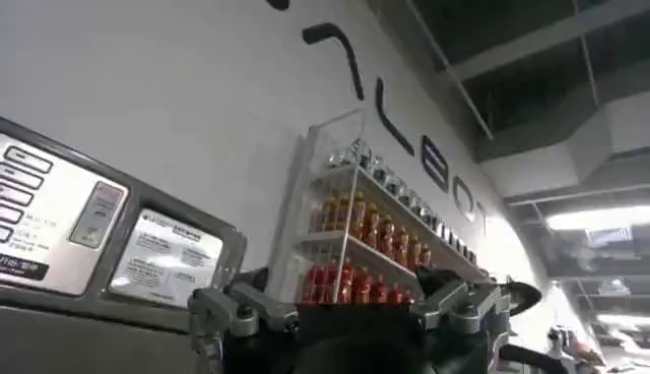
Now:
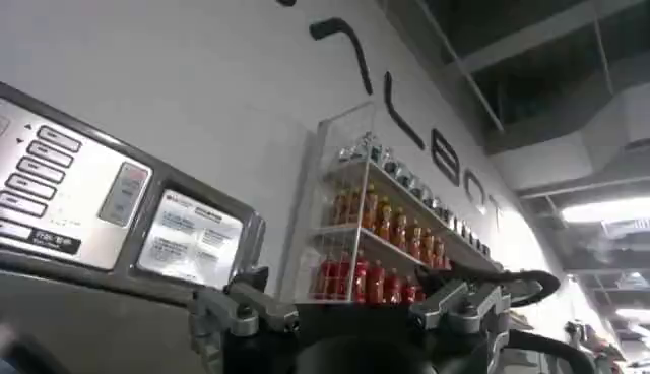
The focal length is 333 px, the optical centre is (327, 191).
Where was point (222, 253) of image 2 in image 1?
[200, 273]
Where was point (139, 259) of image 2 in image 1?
[112, 282]
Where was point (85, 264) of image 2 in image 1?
[53, 290]
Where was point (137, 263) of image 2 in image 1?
[109, 287]
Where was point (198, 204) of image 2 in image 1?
[176, 223]
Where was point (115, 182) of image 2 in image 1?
[88, 203]
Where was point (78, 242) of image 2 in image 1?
[46, 267]
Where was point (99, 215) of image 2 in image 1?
[69, 238]
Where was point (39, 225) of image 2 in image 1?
[3, 250]
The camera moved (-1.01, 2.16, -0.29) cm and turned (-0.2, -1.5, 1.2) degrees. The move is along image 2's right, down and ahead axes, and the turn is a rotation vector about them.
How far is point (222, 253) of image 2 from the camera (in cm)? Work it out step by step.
In image 1: (200, 273)
Lens distortion: small
Without the rotation = (200, 273) rotated by (0.2, 1.5, -1.2) degrees = (212, 274)
Shift in y = 274 − 253 = 21 px
Pixels from centre = 274 − 191 = 83 px
Depth = (focal length × move down − pixels from centre × move ahead) / shift = (333 × 2.16 − 83 × (-0.29)) / 21 = (719.28 − (-24.07)) / 21 = 743.35 / 21 = 35.4 cm
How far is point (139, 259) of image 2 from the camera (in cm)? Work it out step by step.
In image 1: (112, 282)
Lens distortion: small
Without the rotation = (112, 282) rotated by (0.2, 1.5, -1.2) degrees = (126, 284)
Shift in y = 284 − 259 = 25 px
Pixels from centre = 284 − 191 = 93 px
Depth = (focal length × move down − pixels from centre × move ahead) / shift = (333 × 2.16 − 93 × (-0.29)) / 25 = (719.28 − (-26.97)) / 25 = 746.25 / 25 = 29.9 cm
